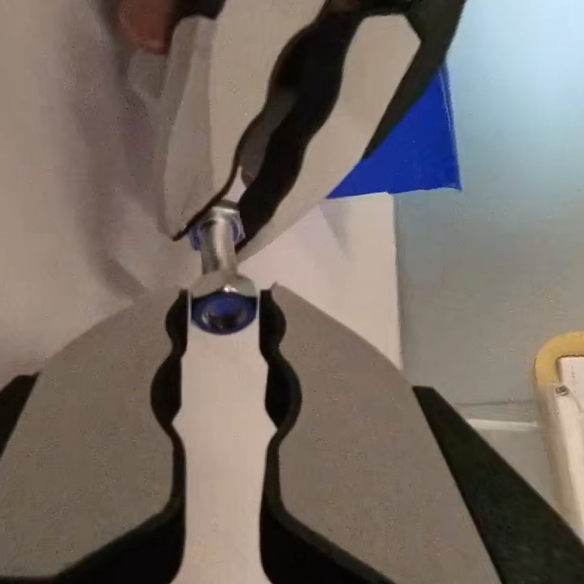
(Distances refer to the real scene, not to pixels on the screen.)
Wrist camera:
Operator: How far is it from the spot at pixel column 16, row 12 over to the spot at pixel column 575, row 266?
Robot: Looks like 681 millimetres.
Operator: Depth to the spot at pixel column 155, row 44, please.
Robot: Its depth is about 153 millimetres.
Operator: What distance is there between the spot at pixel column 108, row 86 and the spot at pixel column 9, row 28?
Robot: Approximately 44 millimetres.
